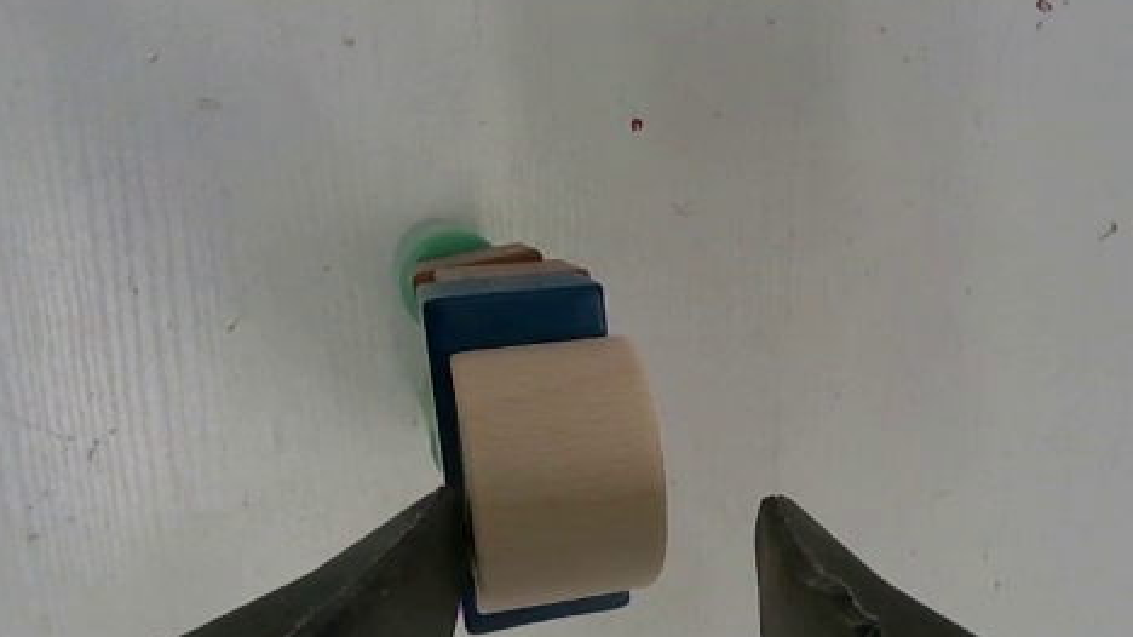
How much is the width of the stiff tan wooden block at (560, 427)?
approximately 1.1 inches

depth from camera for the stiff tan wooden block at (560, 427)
approximately 5.5 inches

